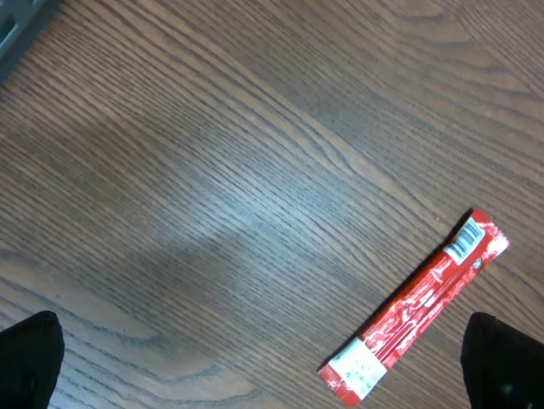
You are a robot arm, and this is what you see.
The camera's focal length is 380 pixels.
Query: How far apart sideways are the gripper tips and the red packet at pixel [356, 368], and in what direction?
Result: right: 2.5 in
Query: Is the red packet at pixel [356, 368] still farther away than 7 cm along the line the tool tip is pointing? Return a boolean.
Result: true
